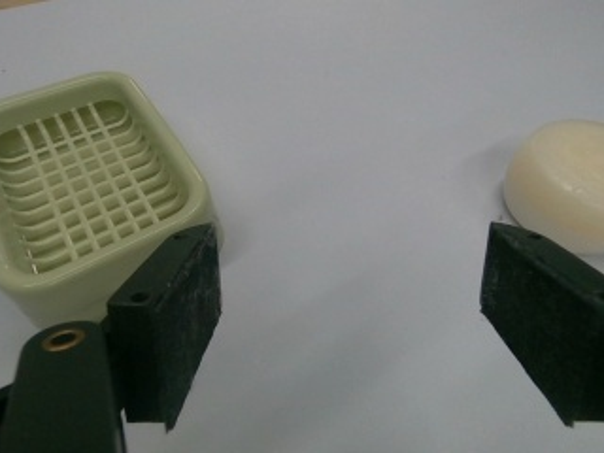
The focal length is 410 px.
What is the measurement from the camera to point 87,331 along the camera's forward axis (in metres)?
0.068

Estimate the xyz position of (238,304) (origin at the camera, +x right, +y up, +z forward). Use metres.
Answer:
(-0.027, -0.033, 0.173)

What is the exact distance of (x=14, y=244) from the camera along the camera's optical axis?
0.520ft

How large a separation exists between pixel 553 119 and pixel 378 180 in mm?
131

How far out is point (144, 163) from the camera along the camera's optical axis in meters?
0.203

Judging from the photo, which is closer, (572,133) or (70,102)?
(572,133)

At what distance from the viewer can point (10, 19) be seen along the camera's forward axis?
312 mm

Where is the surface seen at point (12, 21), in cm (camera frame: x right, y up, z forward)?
(-21.9, 15.5, 30.9)

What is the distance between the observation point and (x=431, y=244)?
0.194 metres

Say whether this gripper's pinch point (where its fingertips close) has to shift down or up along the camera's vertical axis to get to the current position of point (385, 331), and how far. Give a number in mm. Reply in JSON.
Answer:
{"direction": "down", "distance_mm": 37}

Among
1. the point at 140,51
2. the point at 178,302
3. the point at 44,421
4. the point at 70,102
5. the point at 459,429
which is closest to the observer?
the point at 44,421

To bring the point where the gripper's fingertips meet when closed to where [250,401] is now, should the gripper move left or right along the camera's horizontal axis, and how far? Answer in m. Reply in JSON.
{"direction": "left", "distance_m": 0.031}

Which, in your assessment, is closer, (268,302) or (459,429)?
(459,429)

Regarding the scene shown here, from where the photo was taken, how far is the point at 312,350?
6.37 inches

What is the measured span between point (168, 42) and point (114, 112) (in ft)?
0.342

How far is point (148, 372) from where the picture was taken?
0.069 metres

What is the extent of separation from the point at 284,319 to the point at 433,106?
0.172 m

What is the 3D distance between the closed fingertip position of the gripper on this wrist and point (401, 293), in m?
0.076

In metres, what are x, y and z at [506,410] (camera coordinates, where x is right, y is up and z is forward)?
(0.076, -0.068, 0.149)

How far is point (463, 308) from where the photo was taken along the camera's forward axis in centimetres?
17.4

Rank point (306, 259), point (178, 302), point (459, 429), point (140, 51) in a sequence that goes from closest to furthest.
1. point (178, 302)
2. point (459, 429)
3. point (306, 259)
4. point (140, 51)

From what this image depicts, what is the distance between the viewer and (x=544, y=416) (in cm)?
14.8

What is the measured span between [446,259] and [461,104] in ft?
0.408

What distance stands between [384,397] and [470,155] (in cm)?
14.8

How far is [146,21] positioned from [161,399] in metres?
0.324

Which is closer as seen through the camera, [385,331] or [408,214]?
[385,331]

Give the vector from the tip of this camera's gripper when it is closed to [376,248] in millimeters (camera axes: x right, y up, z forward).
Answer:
(23, -4, 80)
